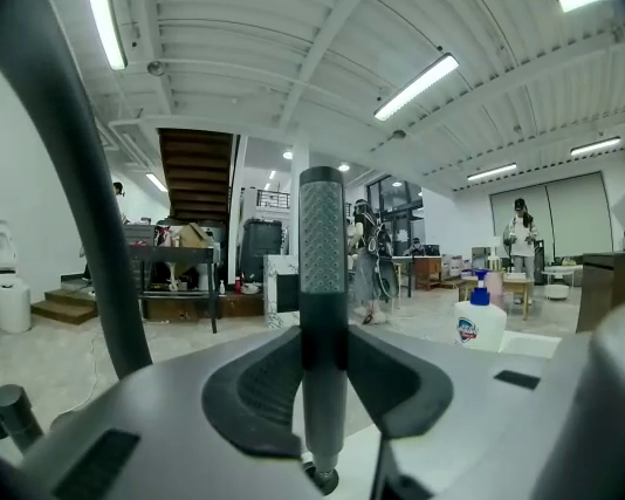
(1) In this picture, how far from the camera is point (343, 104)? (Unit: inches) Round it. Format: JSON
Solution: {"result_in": 77}
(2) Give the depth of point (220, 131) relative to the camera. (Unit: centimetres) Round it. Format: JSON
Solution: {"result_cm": 216}
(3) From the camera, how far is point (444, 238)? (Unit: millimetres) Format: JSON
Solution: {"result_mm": 4661}
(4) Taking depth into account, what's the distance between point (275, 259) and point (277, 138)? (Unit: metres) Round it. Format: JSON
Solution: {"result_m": 1.91}
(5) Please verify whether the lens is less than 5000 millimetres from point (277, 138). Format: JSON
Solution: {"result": true}
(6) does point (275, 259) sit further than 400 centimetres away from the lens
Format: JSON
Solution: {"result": false}
